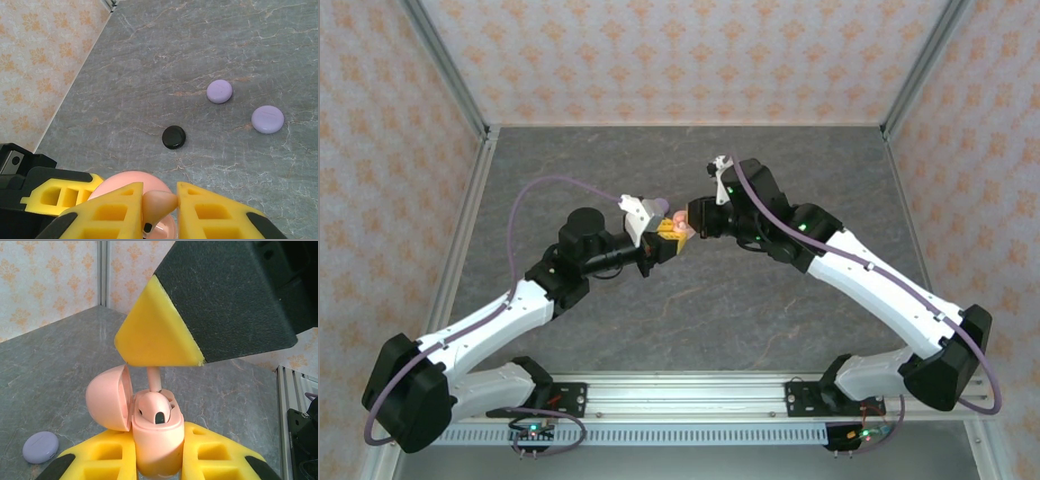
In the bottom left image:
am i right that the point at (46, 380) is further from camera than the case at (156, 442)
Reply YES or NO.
YES.

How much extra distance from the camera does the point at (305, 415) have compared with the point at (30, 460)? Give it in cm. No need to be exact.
Approximately 19 centimetres.

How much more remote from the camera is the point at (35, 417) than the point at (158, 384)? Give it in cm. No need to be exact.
The point at (35, 417) sits 28 centimetres further back.

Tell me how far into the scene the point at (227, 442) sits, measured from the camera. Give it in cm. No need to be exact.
Maybe 7 centimetres.

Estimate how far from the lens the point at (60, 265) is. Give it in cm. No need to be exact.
Roughly 61 centimetres.

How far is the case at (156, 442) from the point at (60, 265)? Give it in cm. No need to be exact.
The distance is about 71 centimetres.

